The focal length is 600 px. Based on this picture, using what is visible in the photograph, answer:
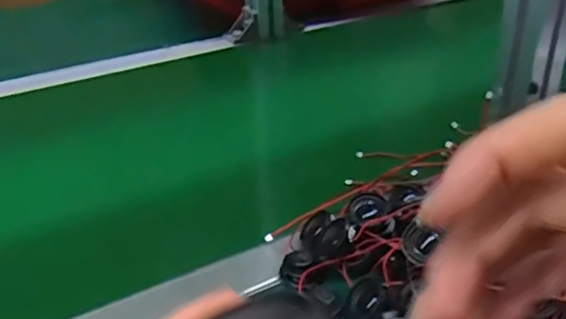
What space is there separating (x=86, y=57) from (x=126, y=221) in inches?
12.06

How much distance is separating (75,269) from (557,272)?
1.09 m

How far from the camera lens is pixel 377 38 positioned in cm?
104.6

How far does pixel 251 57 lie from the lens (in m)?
0.87

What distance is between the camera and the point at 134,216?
1114mm

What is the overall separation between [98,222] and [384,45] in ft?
2.00

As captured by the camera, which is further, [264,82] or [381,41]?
[381,41]

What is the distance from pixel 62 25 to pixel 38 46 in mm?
57

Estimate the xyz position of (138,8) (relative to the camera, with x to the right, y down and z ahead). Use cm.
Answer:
(-25.5, -26.6, 106.1)

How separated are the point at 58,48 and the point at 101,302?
480 mm

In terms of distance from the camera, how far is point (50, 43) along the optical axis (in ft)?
3.48

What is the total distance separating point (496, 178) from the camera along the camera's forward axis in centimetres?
13.2

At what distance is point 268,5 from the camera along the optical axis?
2.743 ft

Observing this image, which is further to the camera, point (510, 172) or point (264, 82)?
point (264, 82)

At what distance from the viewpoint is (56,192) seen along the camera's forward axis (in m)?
1.08

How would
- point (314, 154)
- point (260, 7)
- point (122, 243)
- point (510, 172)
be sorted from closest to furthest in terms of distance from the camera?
point (510, 172), point (260, 7), point (314, 154), point (122, 243)

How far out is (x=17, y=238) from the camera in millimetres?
1096

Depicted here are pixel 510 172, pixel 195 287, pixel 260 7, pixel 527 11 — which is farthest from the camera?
pixel 260 7

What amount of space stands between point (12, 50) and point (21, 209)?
0.923 ft

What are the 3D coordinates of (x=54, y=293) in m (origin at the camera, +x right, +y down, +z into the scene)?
(-0.432, 0.253, 1.140)

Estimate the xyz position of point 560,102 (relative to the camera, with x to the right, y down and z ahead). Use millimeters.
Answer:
(60, -12, 130)

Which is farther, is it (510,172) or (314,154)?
(314,154)

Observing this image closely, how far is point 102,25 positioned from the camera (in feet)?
3.49
